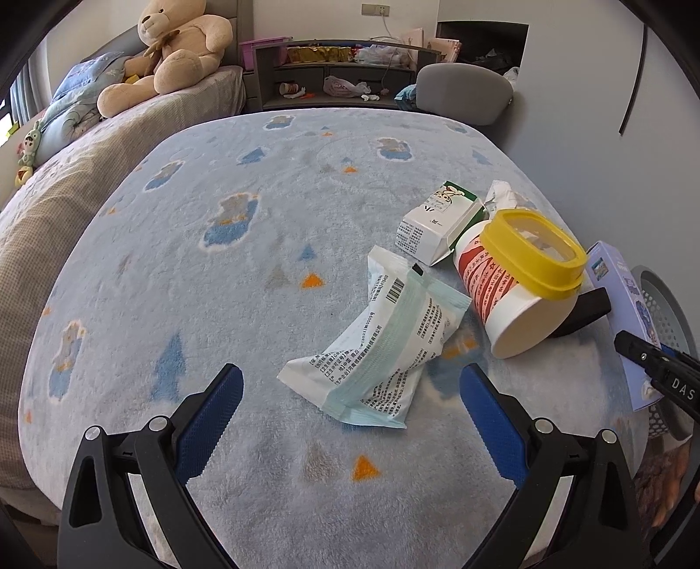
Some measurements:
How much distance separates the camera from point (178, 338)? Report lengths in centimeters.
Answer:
16.3 cm
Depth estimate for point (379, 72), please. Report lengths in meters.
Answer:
1.064 m
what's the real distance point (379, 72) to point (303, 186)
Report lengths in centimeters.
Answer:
137.0 cm
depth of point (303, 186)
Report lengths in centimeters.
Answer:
27.1 cm
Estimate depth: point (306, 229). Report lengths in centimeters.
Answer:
23.0 cm
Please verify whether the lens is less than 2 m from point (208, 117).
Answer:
Yes
